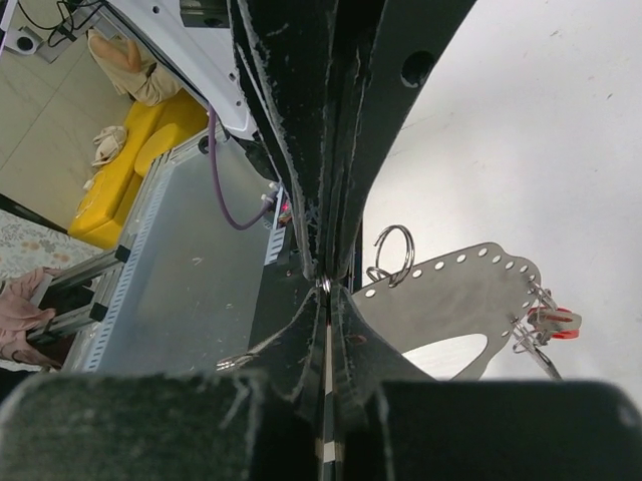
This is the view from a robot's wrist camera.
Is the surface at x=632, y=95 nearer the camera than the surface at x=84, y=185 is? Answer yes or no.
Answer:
yes
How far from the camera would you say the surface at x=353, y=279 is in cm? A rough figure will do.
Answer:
47 cm
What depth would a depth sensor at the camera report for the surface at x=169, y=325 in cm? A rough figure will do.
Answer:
64 cm
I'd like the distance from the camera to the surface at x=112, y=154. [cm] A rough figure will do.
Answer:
279 cm
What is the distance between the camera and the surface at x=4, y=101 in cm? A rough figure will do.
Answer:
246 cm
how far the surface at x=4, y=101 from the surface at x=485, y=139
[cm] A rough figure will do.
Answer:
287 cm
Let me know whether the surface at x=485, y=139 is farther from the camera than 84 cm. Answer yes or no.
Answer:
no
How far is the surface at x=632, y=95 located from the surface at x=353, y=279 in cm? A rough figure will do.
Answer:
32 cm
